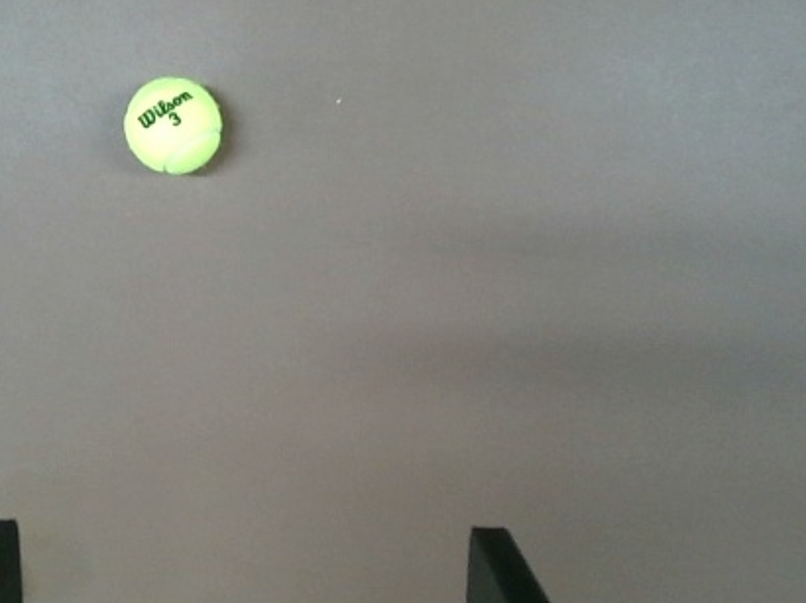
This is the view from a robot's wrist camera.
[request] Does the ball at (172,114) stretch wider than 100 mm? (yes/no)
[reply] no
